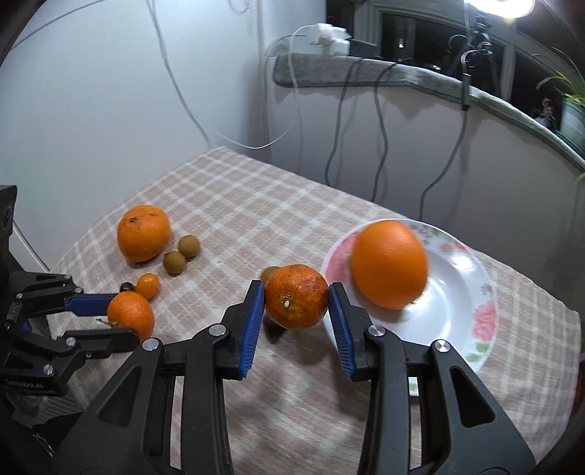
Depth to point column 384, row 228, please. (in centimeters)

16.8

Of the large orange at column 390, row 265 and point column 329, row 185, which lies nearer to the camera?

large orange at column 390, row 265

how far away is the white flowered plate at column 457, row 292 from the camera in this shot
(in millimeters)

176

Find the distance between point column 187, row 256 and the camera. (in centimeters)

22.9

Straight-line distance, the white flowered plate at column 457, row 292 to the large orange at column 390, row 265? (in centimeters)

10.2

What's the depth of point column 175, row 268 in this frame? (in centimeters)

21.3

